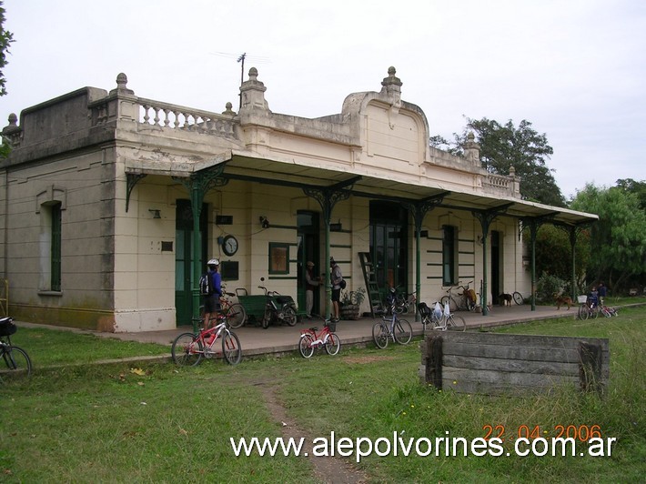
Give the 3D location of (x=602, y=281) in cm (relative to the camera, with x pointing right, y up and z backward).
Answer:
(1459, -206, -3372)

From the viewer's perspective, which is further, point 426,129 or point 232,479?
point 426,129

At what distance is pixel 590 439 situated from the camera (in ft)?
18.0

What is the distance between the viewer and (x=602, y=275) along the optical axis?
111ft

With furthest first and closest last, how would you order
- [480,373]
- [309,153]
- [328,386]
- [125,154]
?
1. [309,153]
2. [125,154]
3. [328,386]
4. [480,373]

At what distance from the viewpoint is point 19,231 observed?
1596 centimetres

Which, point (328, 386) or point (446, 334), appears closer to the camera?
point (446, 334)

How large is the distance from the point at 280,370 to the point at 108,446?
183 inches

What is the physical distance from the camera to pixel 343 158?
58.8 ft

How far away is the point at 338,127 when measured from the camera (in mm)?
17797

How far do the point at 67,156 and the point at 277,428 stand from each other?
33.5 feet

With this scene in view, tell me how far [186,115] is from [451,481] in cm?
1126

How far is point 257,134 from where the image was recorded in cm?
1544

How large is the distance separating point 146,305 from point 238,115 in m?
5.10

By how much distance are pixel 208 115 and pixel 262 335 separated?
518 cm

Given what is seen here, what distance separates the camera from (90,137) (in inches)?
530

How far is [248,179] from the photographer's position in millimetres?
13078

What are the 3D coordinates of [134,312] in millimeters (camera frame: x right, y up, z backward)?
(-3840, -1434, -13156)

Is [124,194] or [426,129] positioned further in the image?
[426,129]

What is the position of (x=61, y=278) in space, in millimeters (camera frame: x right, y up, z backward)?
(-5823, -820, -14398)

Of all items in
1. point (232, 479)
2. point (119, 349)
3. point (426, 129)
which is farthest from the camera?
point (426, 129)

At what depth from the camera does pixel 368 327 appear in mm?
15602

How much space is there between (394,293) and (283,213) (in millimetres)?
4733
